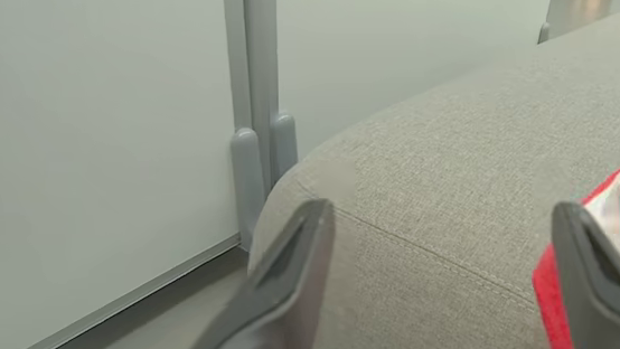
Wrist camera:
If you stretched a string from pixel <289, 39> straight to pixel <619, 207>, how long would it be? Answer in meters. Tell me briefly. Answer: approx 0.639 m
camera to pixel <188, 101> longer than camera to pixel <425, 236>? (yes/no) Answer: yes
Pixel <619, 207> is how far from the camera? Answer in meters. Answer in a sentence. Answer: I'd say 0.159 m.
